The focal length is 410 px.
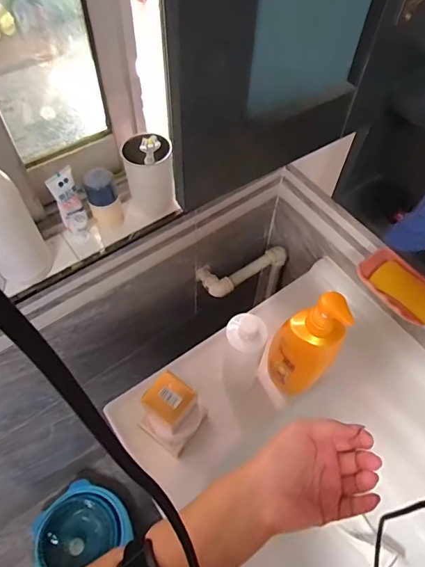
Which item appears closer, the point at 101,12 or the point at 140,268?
the point at 101,12

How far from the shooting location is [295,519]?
0.36 m

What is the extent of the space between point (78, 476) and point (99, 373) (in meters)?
0.67

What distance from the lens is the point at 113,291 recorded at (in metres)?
0.74

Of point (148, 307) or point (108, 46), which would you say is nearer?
point (108, 46)

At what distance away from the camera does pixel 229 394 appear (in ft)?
2.29

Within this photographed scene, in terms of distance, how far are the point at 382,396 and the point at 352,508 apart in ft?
1.34

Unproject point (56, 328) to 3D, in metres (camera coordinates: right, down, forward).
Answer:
(-0.269, 0.076, 0.717)

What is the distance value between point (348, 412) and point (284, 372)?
0.21 m

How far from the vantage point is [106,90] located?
60.5cm

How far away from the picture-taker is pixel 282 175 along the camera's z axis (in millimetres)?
792

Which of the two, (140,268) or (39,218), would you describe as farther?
(140,268)

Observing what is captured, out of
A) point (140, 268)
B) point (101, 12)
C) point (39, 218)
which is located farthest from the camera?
point (140, 268)

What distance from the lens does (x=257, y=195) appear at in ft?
2.63

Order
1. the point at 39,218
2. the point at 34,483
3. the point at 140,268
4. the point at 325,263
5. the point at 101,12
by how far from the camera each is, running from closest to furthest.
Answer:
1. the point at 101,12
2. the point at 39,218
3. the point at 140,268
4. the point at 325,263
5. the point at 34,483

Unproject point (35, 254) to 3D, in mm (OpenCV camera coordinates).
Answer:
(-256, -44, 593)

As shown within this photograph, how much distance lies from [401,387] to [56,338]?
2.013 ft

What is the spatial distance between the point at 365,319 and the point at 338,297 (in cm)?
29.9

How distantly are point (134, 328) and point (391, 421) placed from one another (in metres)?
0.53

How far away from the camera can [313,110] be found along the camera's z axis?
0.36 meters

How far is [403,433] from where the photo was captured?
0.74 metres

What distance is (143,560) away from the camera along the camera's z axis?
13.79 inches

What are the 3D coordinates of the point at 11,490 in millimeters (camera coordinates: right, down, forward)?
(-560, 571, 1186)
